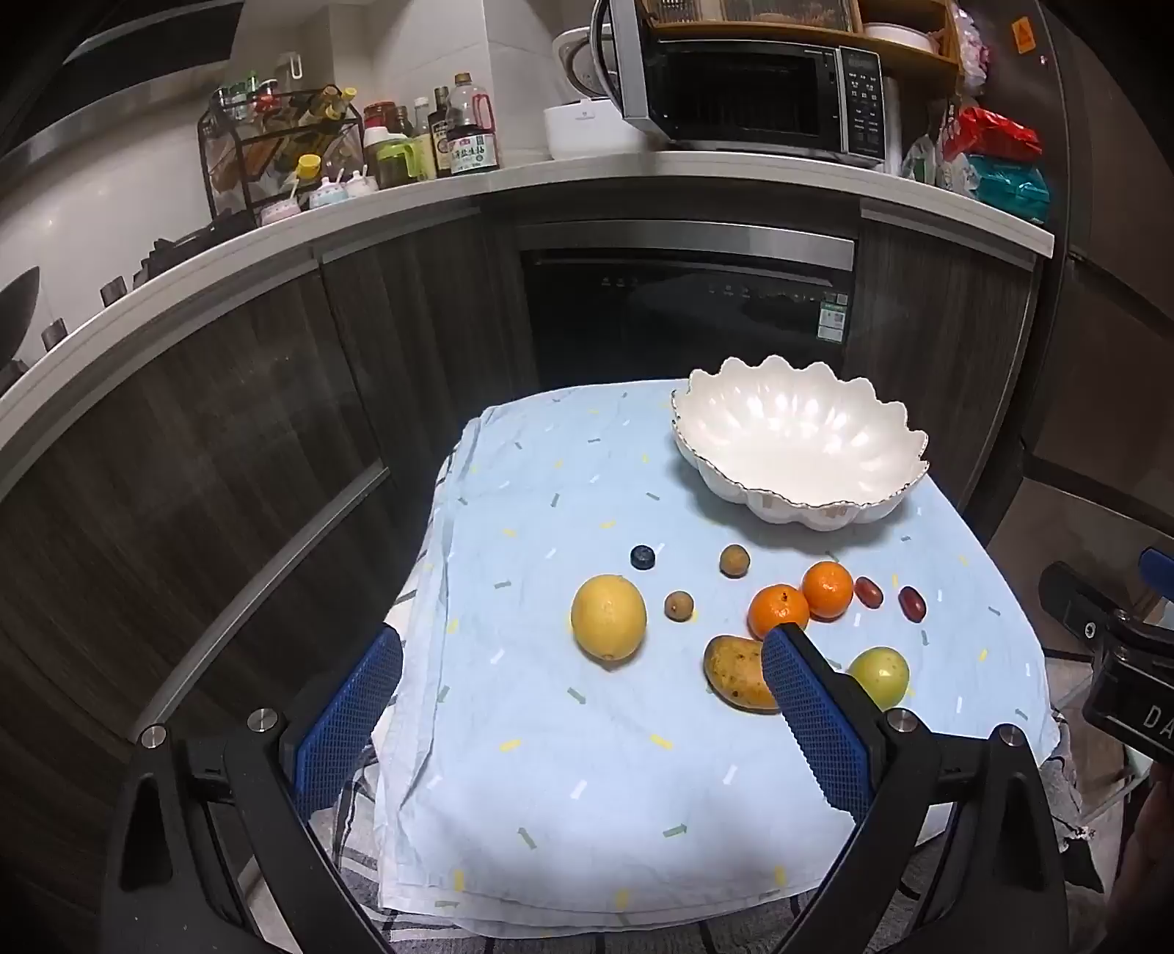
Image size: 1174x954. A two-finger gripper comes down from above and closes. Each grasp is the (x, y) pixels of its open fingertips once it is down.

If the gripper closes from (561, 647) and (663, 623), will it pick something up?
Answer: Yes

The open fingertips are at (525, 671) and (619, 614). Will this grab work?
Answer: No

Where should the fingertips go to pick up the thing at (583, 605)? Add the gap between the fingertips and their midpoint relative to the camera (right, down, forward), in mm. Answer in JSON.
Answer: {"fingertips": [[559, 631], [661, 622]], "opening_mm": 74, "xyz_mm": [21, 91, 315]}

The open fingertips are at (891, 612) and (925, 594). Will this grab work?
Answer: Yes

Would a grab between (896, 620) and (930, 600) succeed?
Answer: Yes

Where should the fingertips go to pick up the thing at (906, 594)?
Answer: [[887, 608], [932, 599]]

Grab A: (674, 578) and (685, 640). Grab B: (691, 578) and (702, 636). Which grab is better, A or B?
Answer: A

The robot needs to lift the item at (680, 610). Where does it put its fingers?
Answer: [[676, 589], [682, 627]]

